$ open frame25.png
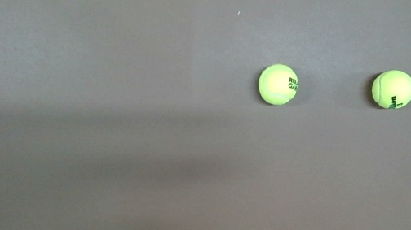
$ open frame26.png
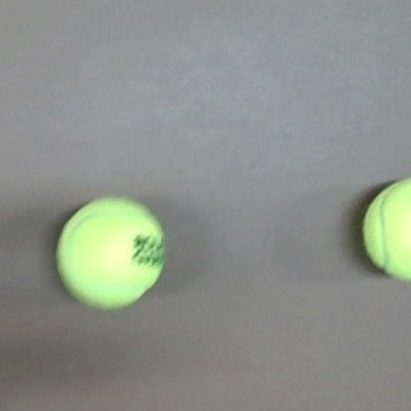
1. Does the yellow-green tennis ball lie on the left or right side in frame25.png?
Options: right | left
right
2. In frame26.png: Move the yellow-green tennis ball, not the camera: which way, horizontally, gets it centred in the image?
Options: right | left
right
